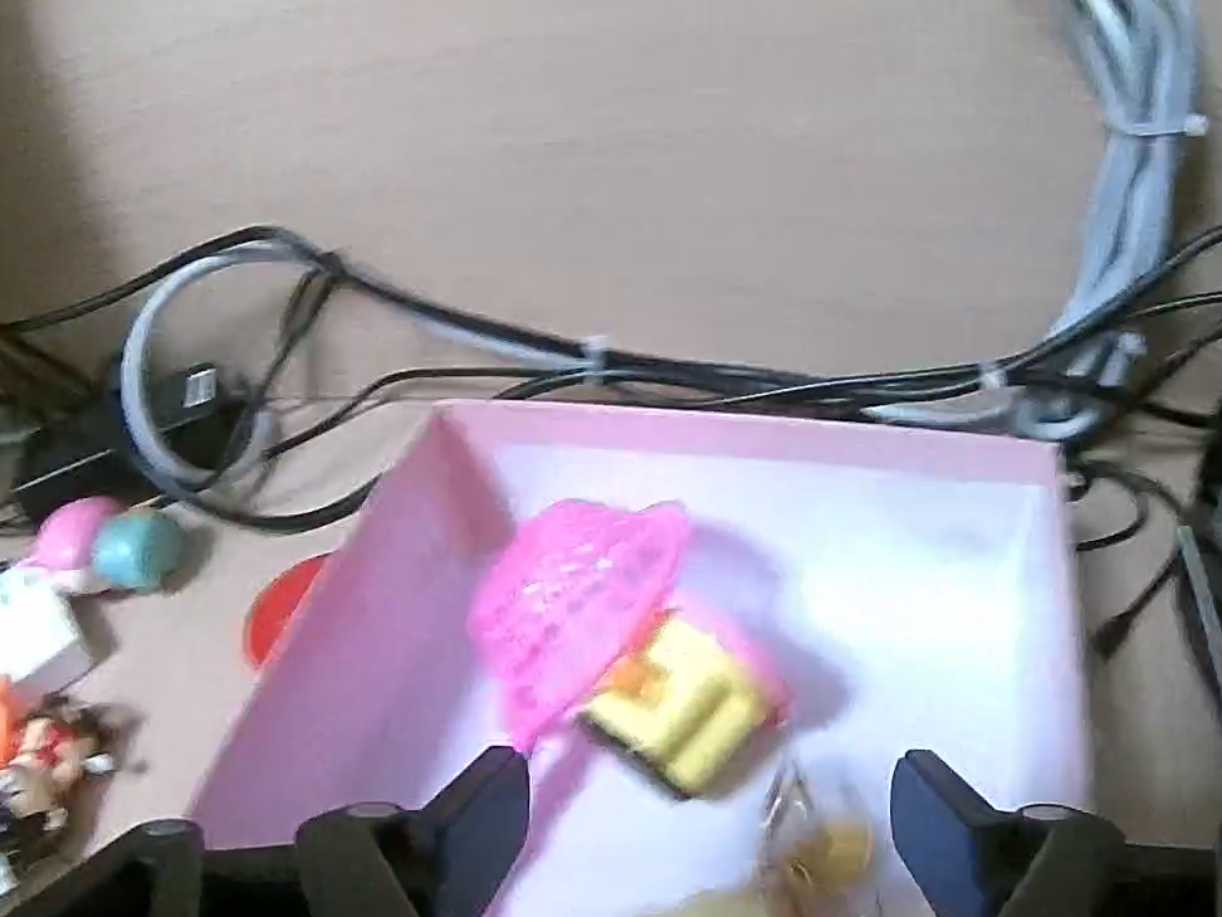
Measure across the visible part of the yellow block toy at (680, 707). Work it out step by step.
Physical span: about 4.0 cm
Opposite edges: (619, 660), (743, 756)
Span in pixels = sqrt((743 - 619)^2 + (756 - 660)^2) = 157 px
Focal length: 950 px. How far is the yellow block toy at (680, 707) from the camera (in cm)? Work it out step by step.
Depth = focal length * physical span / span in pixels = 950 * 4.0 / 157 = 24.2 cm
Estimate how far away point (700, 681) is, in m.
0.225
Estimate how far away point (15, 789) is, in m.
0.227
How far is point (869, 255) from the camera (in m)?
0.320
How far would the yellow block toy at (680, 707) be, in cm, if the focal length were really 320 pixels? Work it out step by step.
Depth = focal length * physical span / span in pixels = 320 * 4.0 / 157 = 8.2 cm
